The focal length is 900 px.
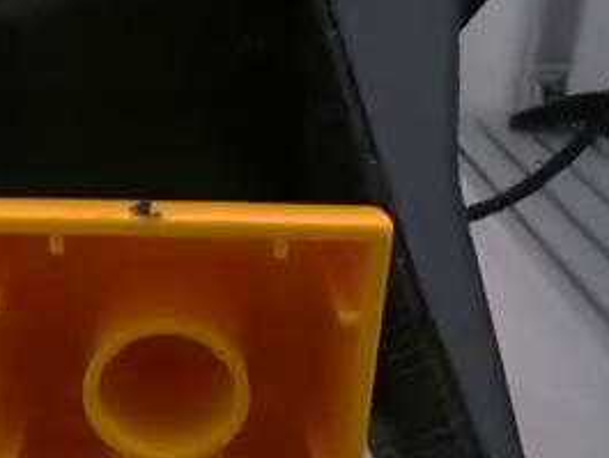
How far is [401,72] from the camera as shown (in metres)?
0.10

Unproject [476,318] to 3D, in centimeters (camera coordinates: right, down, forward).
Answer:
(1.5, 0.8, 8.2)

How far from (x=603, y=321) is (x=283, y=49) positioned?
0.53 meters

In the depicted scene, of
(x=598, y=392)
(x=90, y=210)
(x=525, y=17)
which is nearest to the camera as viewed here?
(x=90, y=210)

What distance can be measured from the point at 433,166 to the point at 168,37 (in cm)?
5.2

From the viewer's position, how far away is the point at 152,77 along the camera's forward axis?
0.428 ft

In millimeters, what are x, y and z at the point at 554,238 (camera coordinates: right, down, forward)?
(181, 8, 699)

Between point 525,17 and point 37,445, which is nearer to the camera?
point 37,445

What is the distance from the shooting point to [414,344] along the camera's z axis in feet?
0.28

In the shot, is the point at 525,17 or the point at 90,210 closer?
the point at 90,210

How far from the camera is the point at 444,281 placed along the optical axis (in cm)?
8.4

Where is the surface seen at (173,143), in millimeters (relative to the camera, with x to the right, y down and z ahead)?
(-20, -13, 136)

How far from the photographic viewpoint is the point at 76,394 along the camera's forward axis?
79 millimetres

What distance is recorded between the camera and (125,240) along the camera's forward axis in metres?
0.07

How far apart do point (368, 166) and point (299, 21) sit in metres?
0.04

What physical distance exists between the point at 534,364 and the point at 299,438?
0.53 m

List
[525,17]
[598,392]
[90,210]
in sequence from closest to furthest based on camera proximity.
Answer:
[90,210], [598,392], [525,17]

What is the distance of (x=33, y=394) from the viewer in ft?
0.25

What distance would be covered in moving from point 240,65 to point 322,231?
65mm

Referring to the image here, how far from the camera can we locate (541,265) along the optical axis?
2.299ft

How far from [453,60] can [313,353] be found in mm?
42

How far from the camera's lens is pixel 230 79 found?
0.434 ft
